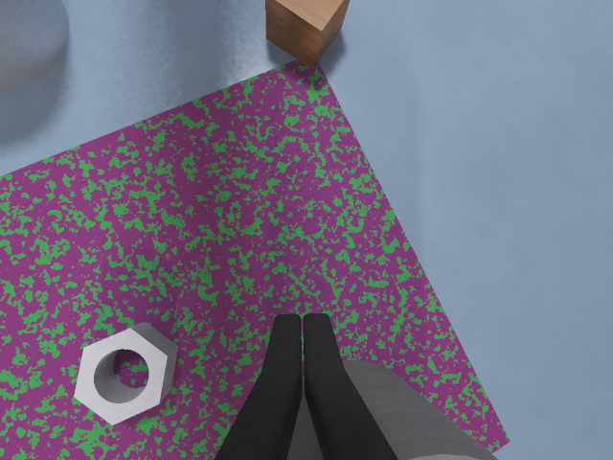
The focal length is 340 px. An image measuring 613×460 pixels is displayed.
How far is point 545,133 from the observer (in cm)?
22.3

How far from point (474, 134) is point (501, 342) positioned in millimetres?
131

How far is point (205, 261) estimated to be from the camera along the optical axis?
18.9 centimetres

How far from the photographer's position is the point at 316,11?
175 millimetres

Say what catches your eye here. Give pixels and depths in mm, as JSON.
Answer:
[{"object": "nut", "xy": [108, 387], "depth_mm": 166}, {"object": "block", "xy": [304, 26], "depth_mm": 179}]

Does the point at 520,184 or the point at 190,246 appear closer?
the point at 190,246

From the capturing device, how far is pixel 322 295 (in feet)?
0.64

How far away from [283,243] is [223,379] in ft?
0.27

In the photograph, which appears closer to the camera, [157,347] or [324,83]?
[157,347]

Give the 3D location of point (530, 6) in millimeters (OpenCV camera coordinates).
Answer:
(155, -155, 233)

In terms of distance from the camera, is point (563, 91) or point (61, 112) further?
point (563, 91)

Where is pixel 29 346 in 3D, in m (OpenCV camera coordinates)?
(-0.144, 0.060, 0.174)

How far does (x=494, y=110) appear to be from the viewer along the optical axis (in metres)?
0.22

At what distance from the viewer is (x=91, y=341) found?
0.583ft

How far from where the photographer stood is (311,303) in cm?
19.3

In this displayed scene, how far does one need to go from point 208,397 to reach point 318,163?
0.476 feet

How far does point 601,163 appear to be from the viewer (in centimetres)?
22.6

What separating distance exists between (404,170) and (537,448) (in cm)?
18.4
